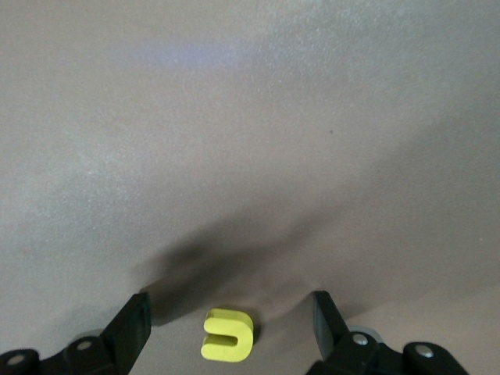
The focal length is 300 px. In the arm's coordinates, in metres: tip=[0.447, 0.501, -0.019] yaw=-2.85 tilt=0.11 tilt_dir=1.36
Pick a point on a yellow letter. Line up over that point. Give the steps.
Yellow letter: at (228, 343)
Going straight down, the gripper lands at: (231, 298)
Offset right in the picture ≈ 0.001 m
Offset up in the picture ≈ -0.012 m
Picture right, in the arm's axes = (cos(yaw), sin(yaw)) = (cos(-2.85), sin(-2.85)) = (-0.958, -0.287)
Picture up, in the arm's axes = (-sin(yaw), cos(yaw)) = (0.287, -0.958)
Move = offset right × picture right + offset up × picture up = 0.001 × (-0.958, -0.287) + (-0.012) × (0.287, -0.958) = (-0.004, 0.011) m
New position = tip + move = (0.447, 0.501) + (-0.004, 0.011) = (0.443, 0.512) m
Distance to move = √((-0.004)² + 0.011²) = 0.012 m
Already lined up (within 0.02 m)? 0.012 < 0.02, so yes
